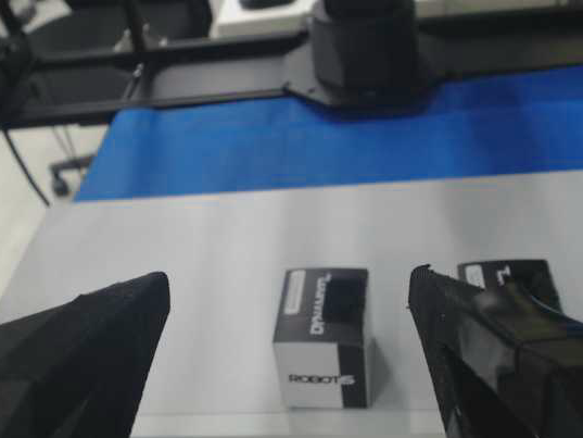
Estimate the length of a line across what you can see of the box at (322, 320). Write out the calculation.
True size ~ 7.7 cm
Edges: (322, 268), (322, 407)
Size in the image = 407 - 268 = 139 px
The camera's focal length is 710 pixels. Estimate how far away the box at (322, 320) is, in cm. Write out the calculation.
Depth = focal length * true size / size in the image = 710 * 7.7 / 139 = 39.3 cm
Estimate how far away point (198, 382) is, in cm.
42.7
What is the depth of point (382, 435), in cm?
37.8
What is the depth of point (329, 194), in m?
0.557
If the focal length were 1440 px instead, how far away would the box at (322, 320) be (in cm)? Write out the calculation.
Depth = focal length * true size / size in the image = 1440 * 7.7 / 139 = 79.8 cm
